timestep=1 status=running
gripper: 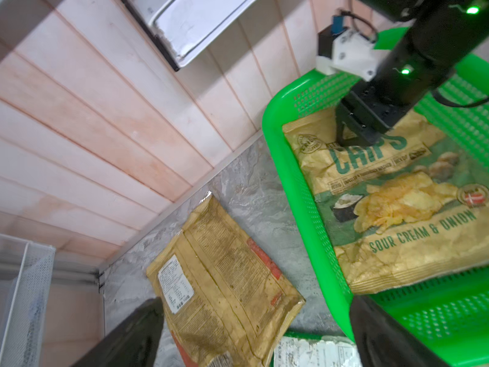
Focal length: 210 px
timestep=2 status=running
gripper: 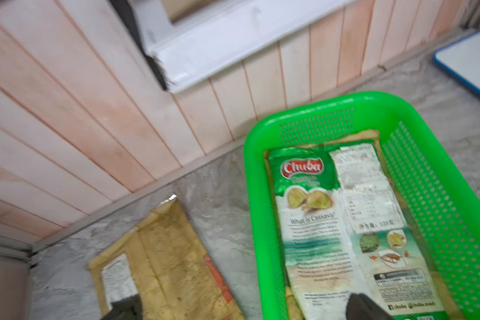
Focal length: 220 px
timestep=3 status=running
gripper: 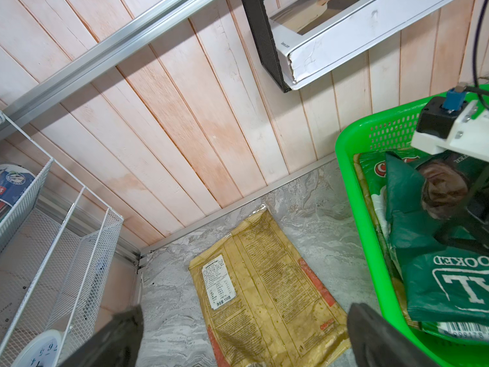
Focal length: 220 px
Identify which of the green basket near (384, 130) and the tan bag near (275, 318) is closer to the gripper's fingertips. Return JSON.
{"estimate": "tan bag"}
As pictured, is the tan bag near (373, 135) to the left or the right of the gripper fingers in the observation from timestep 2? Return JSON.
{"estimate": "right"}
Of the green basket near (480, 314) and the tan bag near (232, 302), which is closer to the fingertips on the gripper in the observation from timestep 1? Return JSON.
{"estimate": "green basket"}
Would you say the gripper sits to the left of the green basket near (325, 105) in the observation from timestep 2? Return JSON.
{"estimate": true}
